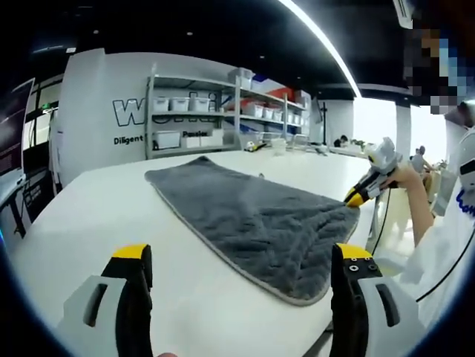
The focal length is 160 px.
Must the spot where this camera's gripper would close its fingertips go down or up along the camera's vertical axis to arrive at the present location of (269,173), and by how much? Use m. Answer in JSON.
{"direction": "up", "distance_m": 0.074}

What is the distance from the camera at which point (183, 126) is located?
8.868ft

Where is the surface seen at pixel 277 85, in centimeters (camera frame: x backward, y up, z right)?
(-415.3, 283.7, 112.9)

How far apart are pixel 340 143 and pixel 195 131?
3874 millimetres

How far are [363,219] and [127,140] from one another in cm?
288.2

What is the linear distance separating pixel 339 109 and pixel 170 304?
681.8 centimetres

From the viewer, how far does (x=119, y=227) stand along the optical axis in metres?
0.225

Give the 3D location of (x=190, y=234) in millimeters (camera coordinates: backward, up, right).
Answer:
(-238, -91, -82)

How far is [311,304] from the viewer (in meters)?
0.111

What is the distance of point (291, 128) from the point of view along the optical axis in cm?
466.3

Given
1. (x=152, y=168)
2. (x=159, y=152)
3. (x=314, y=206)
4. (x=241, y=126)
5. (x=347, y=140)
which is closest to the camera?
(x=314, y=206)

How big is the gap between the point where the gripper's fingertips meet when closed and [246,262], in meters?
0.074

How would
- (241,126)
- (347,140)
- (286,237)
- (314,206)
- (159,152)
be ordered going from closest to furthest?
1. (286,237)
2. (314,206)
3. (159,152)
4. (241,126)
5. (347,140)

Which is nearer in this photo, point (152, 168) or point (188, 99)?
point (152, 168)

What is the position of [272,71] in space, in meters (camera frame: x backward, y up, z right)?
(-3.396, 2.823, 0.831)

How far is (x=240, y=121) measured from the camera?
11.748 feet

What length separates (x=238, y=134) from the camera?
8.698 feet

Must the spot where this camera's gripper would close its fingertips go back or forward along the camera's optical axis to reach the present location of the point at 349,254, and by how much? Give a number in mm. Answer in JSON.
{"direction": "back", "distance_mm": 48}

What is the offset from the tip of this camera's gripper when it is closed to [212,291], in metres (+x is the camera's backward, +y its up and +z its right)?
(-0.013, -0.071, -0.028)

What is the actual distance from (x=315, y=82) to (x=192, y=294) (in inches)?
213.32

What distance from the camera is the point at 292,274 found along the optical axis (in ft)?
0.494

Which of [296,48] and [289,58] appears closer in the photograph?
[296,48]

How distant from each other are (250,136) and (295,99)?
3213 mm

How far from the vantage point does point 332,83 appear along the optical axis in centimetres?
368.4

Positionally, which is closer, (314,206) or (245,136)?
(314,206)

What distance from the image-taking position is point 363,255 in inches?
2.80

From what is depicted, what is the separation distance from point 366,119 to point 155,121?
6.428m
